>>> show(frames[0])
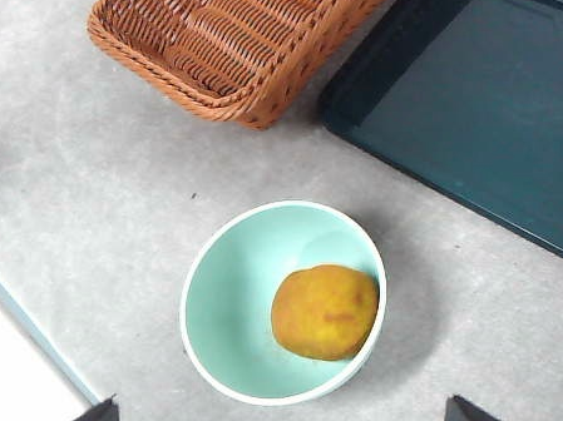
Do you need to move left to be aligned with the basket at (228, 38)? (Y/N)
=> Y
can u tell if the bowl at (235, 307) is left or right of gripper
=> left
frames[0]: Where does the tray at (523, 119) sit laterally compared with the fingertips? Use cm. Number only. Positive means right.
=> 15.2
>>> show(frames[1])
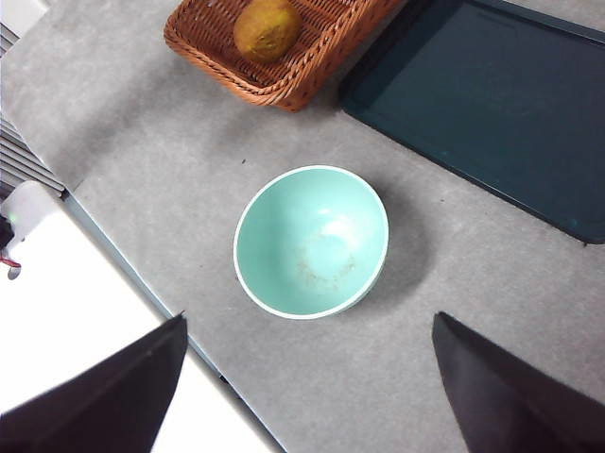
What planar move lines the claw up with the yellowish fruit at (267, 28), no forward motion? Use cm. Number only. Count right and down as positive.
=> -3.9, -9.9
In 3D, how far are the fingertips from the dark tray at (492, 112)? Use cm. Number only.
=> 30.2
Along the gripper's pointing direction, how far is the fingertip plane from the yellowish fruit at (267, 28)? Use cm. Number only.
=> 33.5
